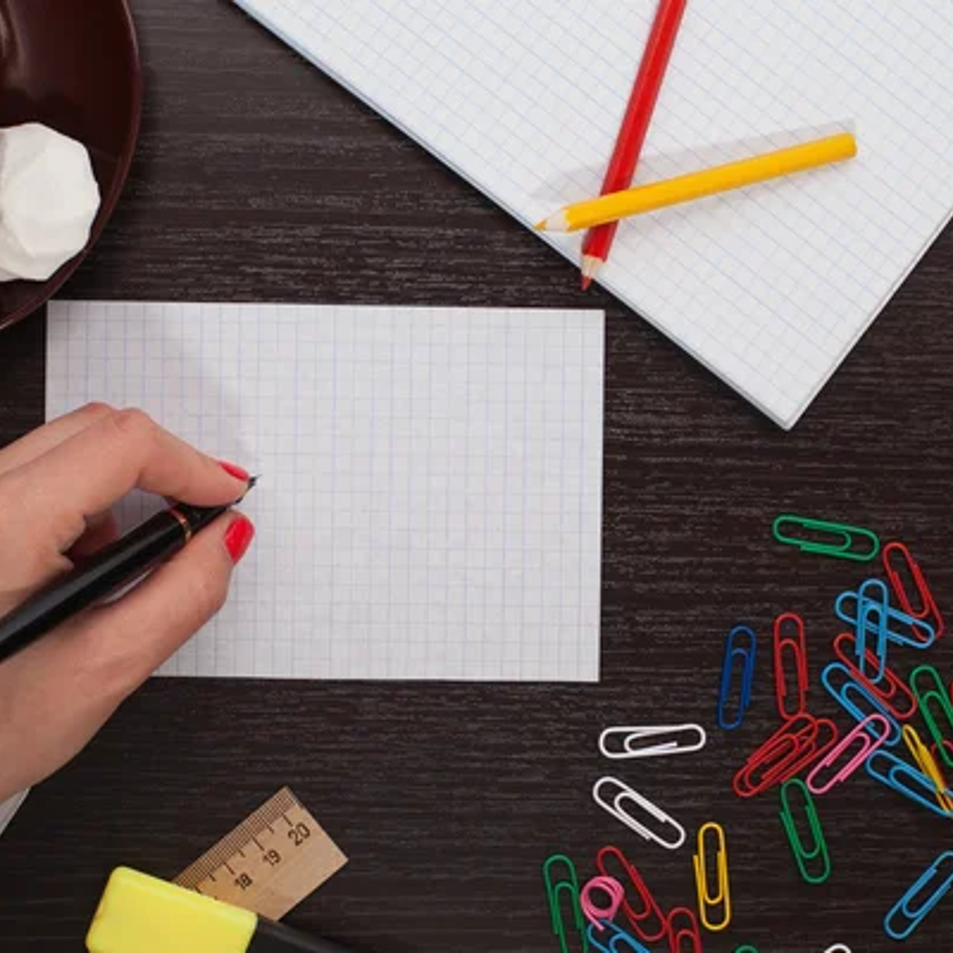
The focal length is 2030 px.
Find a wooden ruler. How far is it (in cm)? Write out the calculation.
Location: (268, 861)
Endpoints: (179, 885), (329, 837)
Span in the image = sqrt((329 - 179)^2 + (885 - 837)^2) = 157 px
Actual span ≈ 4.3 cm
Distance from the camera = focal length * actual span / span in the image = 2030 * 4.3 / 157 = 55.6 cm
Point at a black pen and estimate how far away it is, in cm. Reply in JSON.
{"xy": [84, 587], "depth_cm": 47.2}
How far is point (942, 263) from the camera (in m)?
0.549
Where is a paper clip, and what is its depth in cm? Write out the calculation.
Location: (649, 737)
Endpoints: (599, 744), (706, 737)
Span in the image = sqrt((706 - 599)^2 + (744 - 737)^2) = 107 px
Actual span ≈ 2.9 cm
Distance from the camera = focal length * actual span / span in the image = 2030 * 2.9 / 107 = 55.0 cm
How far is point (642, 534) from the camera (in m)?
0.554
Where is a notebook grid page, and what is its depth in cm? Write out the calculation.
Location: (377, 480)
Endpoints: (48, 332), (596, 575)
Span in the image = sqrt((596 - 48)^2 + (575 - 332)^2) = 599 px
Actual span ≈ 16.3 cm
Distance from the camera = focal length * actual span / span in the image = 2030 * 16.3 / 599 = 55.2 cm
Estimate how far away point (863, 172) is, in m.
0.546
